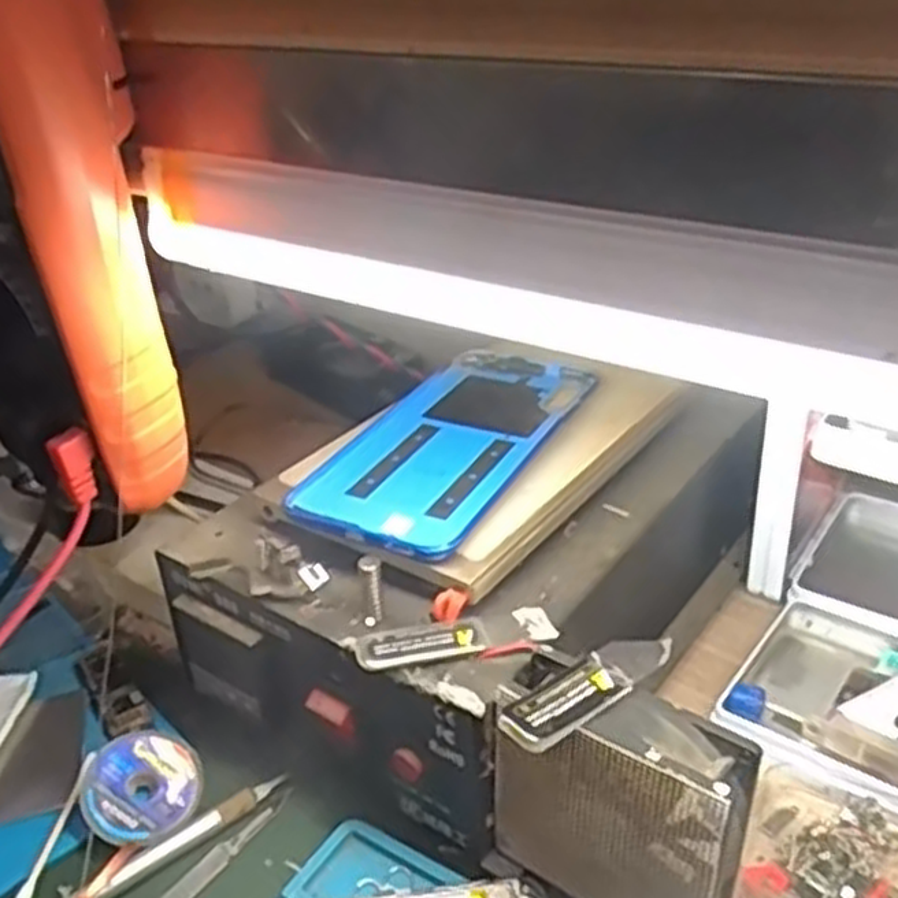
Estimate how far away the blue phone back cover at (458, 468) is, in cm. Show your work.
Edges: (285, 509), (596, 375)
Real size ~ 15.0 cm
Apparent size = sqrt((596 - 285)**2 + (509 - 375)**2) = 339 px
Focal length ~ 940 px
Distance = focal length * real size / apparent size = 940 * 15.0 / 339 = 41.6 cm
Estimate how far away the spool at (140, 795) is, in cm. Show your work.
Edges: (79, 787), (202, 787)
Real size ~ 5.0 cm
Apparent size = 202 - 79 = 123 px
Distance = focal length * real size / apparent size = 940 * 5.0 / 123 = 38.2 cm
